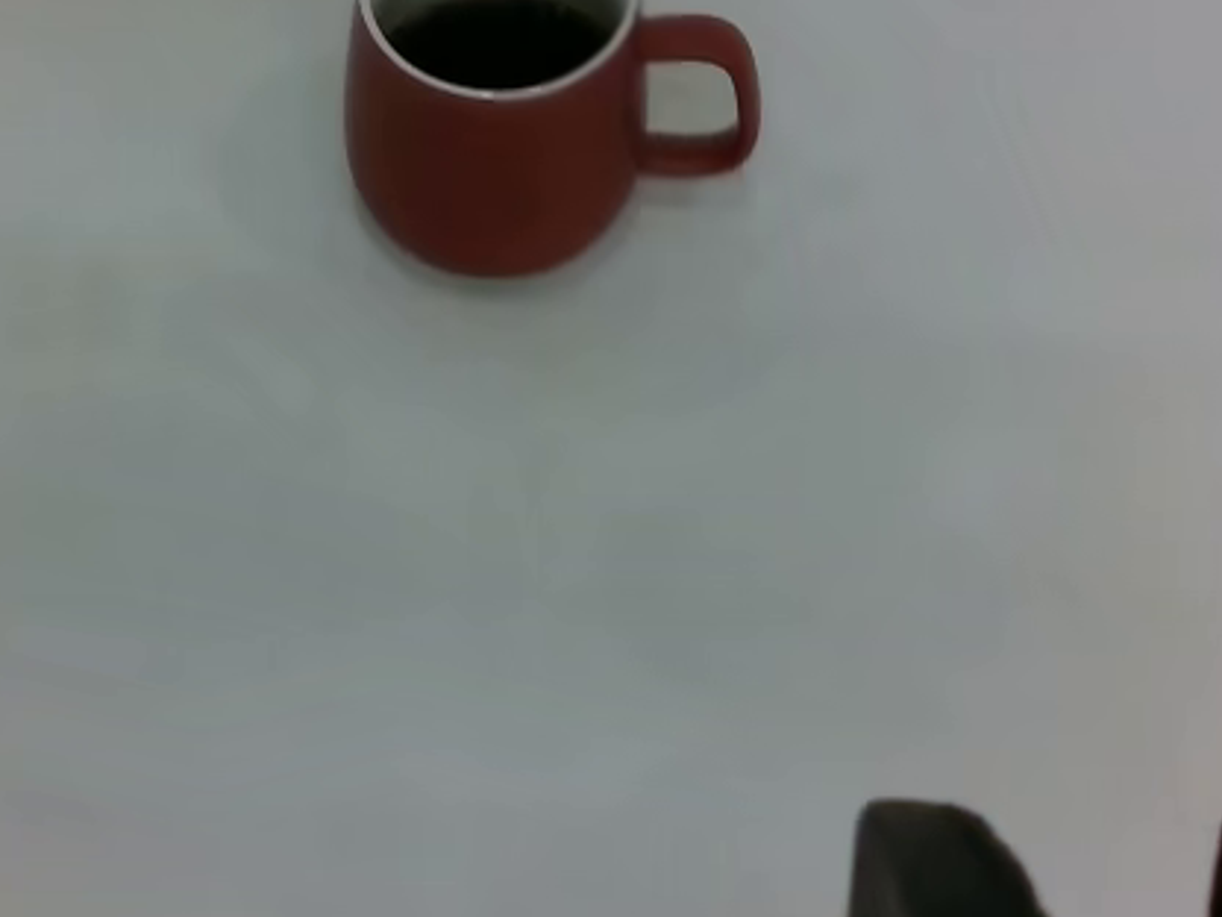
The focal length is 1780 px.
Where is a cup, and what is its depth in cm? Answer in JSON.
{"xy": [486, 154], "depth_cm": 51.4}
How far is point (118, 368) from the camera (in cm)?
56.1
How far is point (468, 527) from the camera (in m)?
0.533
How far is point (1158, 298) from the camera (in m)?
0.574
